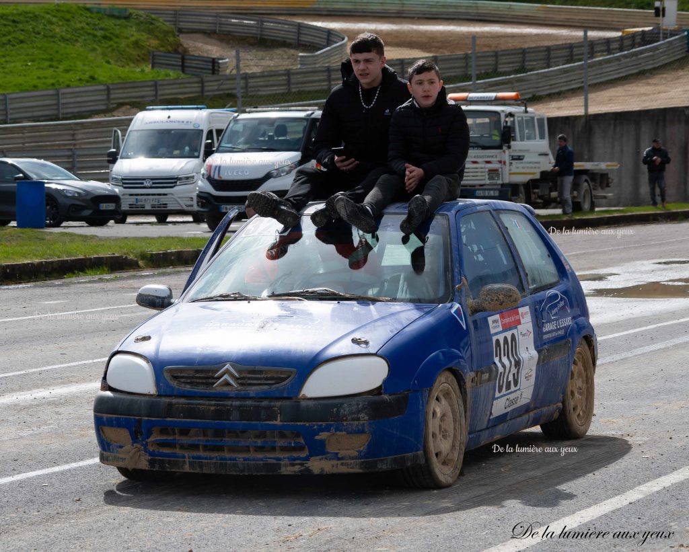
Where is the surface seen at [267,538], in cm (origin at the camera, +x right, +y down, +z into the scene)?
(-30, 102, 506)

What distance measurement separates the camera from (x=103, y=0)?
225 feet

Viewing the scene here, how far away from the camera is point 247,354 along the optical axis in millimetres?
5621

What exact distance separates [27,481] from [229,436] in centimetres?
124

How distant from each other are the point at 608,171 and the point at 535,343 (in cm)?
2766

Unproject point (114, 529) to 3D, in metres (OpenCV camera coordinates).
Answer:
(-0.93, 1.02, 5.25)

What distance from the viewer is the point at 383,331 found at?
580 cm

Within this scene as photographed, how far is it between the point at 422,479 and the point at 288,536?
3.01 ft

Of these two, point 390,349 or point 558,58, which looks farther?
point 558,58

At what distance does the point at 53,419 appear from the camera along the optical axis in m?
7.93

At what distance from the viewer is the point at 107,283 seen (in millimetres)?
17344

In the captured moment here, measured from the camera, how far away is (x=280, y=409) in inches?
217

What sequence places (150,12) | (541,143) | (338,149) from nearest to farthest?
(338,149), (541,143), (150,12)

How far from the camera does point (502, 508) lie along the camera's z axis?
5.55 meters

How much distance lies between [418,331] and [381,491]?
2.42 ft

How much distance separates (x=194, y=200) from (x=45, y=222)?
14.8 ft

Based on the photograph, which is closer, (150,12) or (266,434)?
(266,434)

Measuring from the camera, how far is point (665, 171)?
40906 mm

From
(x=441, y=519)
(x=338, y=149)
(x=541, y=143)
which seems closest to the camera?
(x=441, y=519)

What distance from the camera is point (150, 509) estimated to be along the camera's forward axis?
5.59 meters

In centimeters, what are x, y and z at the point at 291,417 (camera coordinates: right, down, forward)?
(-22, 60, 550)

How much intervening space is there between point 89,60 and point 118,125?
12270 mm
